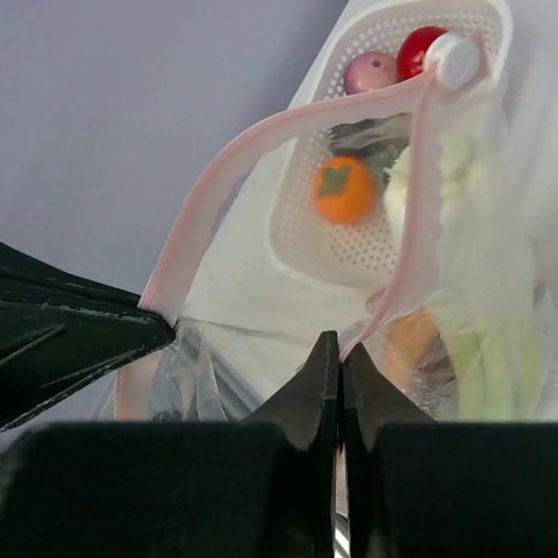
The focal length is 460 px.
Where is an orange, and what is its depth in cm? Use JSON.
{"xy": [344, 183], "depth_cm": 54.3}
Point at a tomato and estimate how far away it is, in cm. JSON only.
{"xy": [412, 55], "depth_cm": 51.9}
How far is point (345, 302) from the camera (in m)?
0.573
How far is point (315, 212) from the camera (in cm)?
60.7
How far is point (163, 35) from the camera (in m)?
0.596
